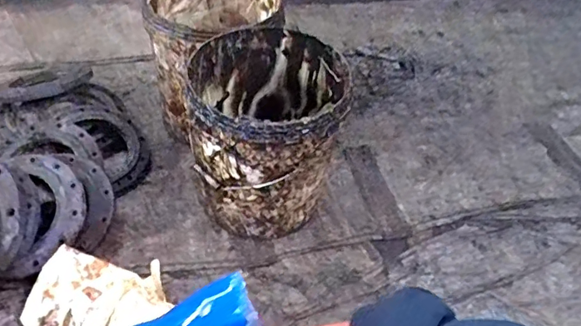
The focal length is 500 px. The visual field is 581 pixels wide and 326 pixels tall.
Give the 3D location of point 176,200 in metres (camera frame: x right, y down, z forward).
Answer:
(-0.242, 0.078, 1.064)

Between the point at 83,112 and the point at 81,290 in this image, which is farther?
the point at 83,112

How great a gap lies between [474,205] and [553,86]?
0.437m

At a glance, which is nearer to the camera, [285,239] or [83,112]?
[285,239]

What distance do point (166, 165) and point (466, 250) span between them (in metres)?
0.656

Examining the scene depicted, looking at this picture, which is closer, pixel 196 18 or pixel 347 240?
pixel 347 240

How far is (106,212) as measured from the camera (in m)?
0.951

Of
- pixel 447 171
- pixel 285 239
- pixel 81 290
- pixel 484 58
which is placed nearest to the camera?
pixel 81 290

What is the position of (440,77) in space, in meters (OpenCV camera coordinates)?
(0.400, -0.227, 1.336)

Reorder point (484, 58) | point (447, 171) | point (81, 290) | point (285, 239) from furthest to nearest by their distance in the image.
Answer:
point (484, 58)
point (447, 171)
point (285, 239)
point (81, 290)

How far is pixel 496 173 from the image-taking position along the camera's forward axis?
3.696 feet

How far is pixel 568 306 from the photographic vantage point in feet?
3.144

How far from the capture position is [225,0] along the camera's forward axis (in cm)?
123.3

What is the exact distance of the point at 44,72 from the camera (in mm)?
1289

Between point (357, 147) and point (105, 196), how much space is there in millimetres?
556

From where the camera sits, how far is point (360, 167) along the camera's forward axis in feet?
3.695

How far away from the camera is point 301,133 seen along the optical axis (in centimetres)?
82.0

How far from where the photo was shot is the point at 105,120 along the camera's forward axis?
3.752ft

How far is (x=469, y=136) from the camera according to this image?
1.181m

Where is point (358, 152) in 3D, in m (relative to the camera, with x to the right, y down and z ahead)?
(0.156, -0.024, 1.151)

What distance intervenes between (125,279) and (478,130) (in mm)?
850

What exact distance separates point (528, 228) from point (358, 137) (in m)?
0.411

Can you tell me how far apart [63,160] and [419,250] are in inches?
28.46
